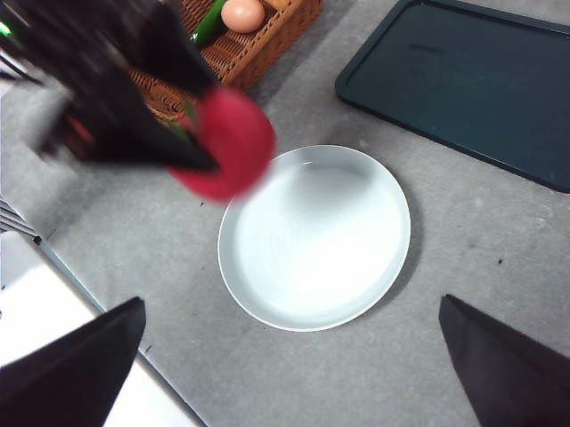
- Could you estimate how far the surface at 414,286 is from the camera? [m] Format: JSON
- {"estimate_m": 0.339}
- What's the camera-distance offset of the surface at 376,328 beyond the surface at 129,113? [m] Format: JSON
- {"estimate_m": 0.134}
- Quick one: the surface at 379,323 or the surface at 400,85, which is farther out from the camera? Format: JSON
- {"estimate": "surface at 400,85"}
- Distance, the surface at 376,328 to the surface at 414,286? [m] Format: JSON
- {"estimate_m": 0.048}
- Tell which is farther away: the surface at 294,17 or the surface at 400,269. Format: JSON
- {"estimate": "surface at 294,17"}
